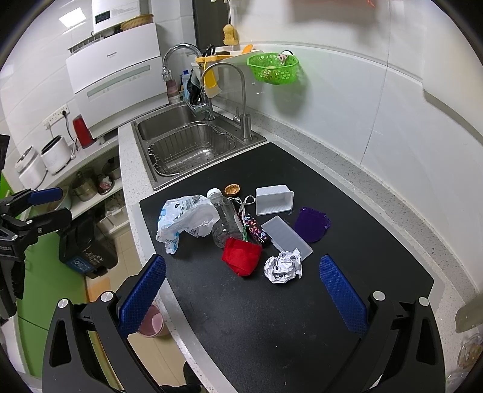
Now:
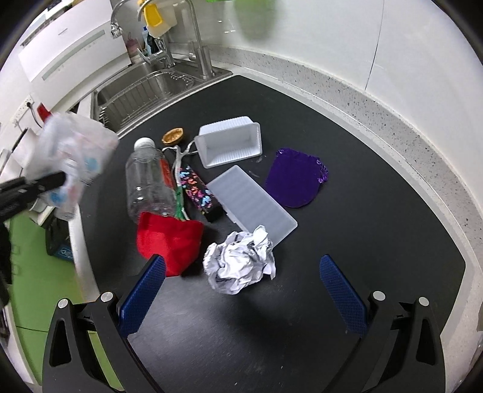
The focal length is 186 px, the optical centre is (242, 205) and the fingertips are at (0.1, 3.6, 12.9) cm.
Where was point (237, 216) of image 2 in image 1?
[280, 245]
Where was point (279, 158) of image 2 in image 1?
[302, 213]
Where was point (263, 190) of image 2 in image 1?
[293, 230]
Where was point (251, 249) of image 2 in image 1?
[293, 258]
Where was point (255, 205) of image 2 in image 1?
[289, 238]
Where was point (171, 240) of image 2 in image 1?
[248, 254]
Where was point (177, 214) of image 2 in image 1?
[245, 241]
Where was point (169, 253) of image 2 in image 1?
[246, 261]
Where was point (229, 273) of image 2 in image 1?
[281, 270]
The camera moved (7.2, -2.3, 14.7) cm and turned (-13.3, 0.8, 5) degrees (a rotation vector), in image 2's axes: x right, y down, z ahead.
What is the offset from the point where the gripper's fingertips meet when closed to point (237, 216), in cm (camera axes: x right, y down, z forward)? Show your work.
In image 1: (280, 245)
Lens distortion: small
Without the rotation = (280, 245) rotated by (13.3, -0.8, -5) degrees = (278, 198)
Shift in x = 278 − 237 = 41 px
Pixels from centre = 278 − 242 = 36 px
Depth = (focal length × move right − pixels from centre × move ahead) ÷ shift = (186 × 7.2 − 36 × 14.7) ÷ 41 = (1339.2 − 529.2) ÷ 41 = 810 ÷ 41 = 19.8 cm
Right of the camera = (x − centre x) × depth ÷ focal length = (237 − 242) × 19.8 ÷ 186 = -0.5 cm
Down from the camera = (y − centre y) × depth ÷ focal length = (216 − 205) × 19.8 ÷ 186 = 1.2 cm
Offset = (right, down, depth) − fingertips = (-0.5, 1.2, 19.8) − (0.1, 3.6, 12.9) = (-0.6, -2.4, 6.9) cm
Is that point where the fingertips would close? no
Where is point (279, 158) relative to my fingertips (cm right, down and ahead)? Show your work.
In image 1: (302, 213)
Lens distortion: too large to triangulate
Depth ≈ 22.8 cm
Right of the camera ≈ 4.7 cm
Down from the camera ≈ -6.0 cm
Offset = (right, down, depth) − fingertips = (4.7, -6.0, 22.8) − (0.1, 3.6, 12.9) = (4.6, -9.6, 9.9) cm
Is that point where the fingertips would close? no
